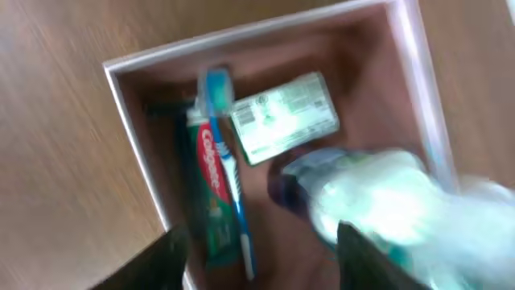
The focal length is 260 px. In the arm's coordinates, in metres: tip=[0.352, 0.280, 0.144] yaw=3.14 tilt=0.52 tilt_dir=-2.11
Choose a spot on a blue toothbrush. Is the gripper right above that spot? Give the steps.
Blue toothbrush: at (215, 84)
Where the gripper would land: (212, 188)
Gap right in the picture ~ 0.000 m
Gap up in the picture ~ 0.083 m
Picture right, in the arm's axes = (cos(yaw), sin(yaw)) = (cos(3.14), sin(3.14)) = (-1.000, 0.002)
Picture up, in the arm's axes = (-sin(yaw), cos(yaw)) = (-0.002, -1.000)
Move = gap right * picture right + gap up * picture up = 0.000 * (-1.000, 0.002) + 0.083 * (-0.002, -1.000) = (0.000, -0.083) m
New position = tip + move = (0.352, 0.280) + (0.000, -0.083) = (0.352, 0.197) m
Distance to move = sqrt(0.000**2 + (-0.083)**2) = 0.083 m
Lined up (within 0.02 m)? 0.083 >= 0.02, so no
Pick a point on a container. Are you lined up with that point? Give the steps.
Container: at (355, 40)
Where the gripper would land: (212, 188)
Gap right in the picture ~ 0.120 m
Gap up in the picture ~ 0.127 m
Picture right, in the arm's axes = (cos(yaw), sin(yaw)) = (cos(3.14), sin(3.14)) = (-1.000, 0.002)
Picture up, in the arm's axes = (-sin(yaw), cos(yaw)) = (-0.002, -1.000)
Move = gap right * picture right + gap up * picture up = 0.120 * (-1.000, 0.002) + 0.127 * (-0.002, -1.000) = (-0.120, -0.127) m
New position = tip + move = (0.352, 0.280) + (-0.120, -0.127) = (0.232, 0.153) m
Distance to move = sqrt((-0.120)**2 + (-0.127)**2) = 0.175 m
Lined up (within 0.02 m)? 0.175 >= 0.02, so no
